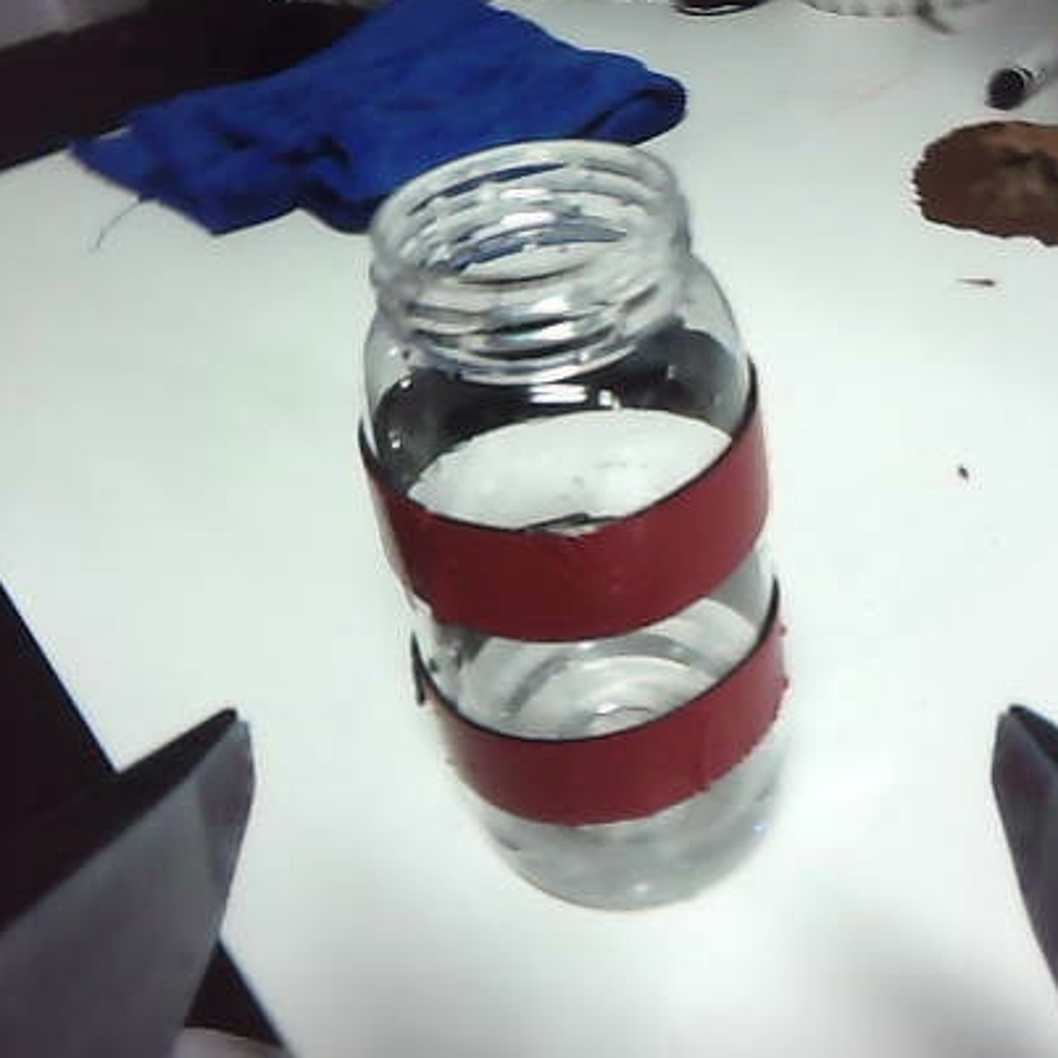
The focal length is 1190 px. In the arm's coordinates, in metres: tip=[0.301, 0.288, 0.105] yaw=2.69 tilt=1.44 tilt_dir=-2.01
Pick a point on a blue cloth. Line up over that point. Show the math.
Blue cloth: pixel (388, 122)
Where the gripper would land: below the image
Error right in the image ≈ -0.090 m
Error up in the image ≈ 0.375 m
Image right, in the arm's axes = (cos(yaw), sin(yaw)) = (cos(2.69), sin(2.69)) = (-0.900, 0.436)
Image up, in the arm's axes = (-sin(yaw), cos(yaw)) = (-0.436, -0.900)
Move = error right × image right + error up × image up = -0.090 × (-0.900, 0.436) + 0.375 × (-0.436, -0.900) = (-0.083, -0.377) m
New position = tip + move = (0.301, 0.288) + (-0.083, -0.377) = (0.218, -0.089) m
Distance to move = √((-0.083)² + (-0.377)²) = 0.386 m
Already lined up (within 0.02 m)? 0.386 ≥ 0.02, so no
